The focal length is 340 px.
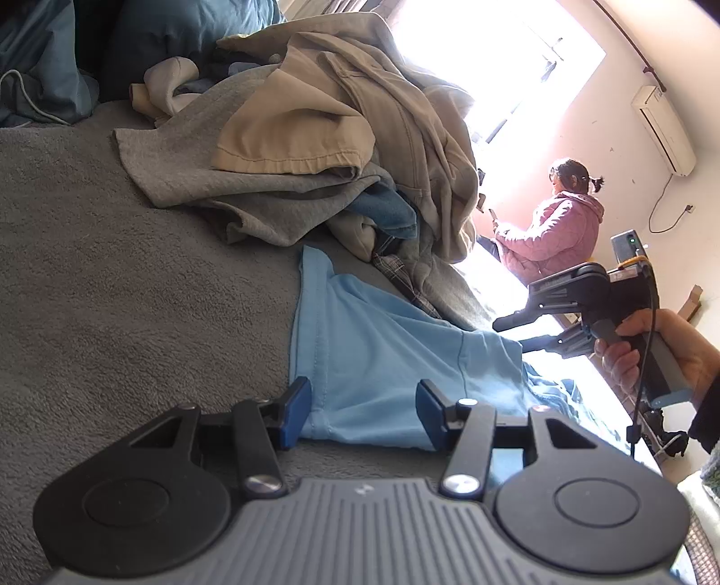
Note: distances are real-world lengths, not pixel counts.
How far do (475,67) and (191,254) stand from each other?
3022 mm

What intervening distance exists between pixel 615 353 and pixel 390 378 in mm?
235

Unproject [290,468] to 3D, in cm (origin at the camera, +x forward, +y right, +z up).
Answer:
(11.5, -2.7, -6.0)

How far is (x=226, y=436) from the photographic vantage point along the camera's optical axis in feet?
0.298

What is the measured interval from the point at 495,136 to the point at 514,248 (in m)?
1.766

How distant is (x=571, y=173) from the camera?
1.247 metres

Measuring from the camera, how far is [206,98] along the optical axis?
0.257m

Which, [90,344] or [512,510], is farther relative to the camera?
[90,344]

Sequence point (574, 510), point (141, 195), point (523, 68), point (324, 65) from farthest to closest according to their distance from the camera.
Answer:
point (523, 68)
point (324, 65)
point (141, 195)
point (574, 510)

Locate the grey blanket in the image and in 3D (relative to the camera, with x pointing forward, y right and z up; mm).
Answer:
(112, 293), at (122, -114, 7)

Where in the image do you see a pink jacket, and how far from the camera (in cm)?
[553, 234], 121.1 cm

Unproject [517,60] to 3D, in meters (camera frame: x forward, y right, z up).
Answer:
(2.072, 1.322, 2.121)

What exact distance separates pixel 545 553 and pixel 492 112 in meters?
3.153

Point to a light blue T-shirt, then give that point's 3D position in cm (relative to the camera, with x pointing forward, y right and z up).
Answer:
(383, 355), at (21.1, 1.3, -2.9)

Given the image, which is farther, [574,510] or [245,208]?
[245,208]

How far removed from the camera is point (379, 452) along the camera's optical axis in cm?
15.1

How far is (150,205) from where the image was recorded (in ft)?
0.625

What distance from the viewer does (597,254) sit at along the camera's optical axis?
2191mm

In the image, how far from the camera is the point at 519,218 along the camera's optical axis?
207.1 centimetres

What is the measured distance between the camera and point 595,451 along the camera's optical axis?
0.205 feet
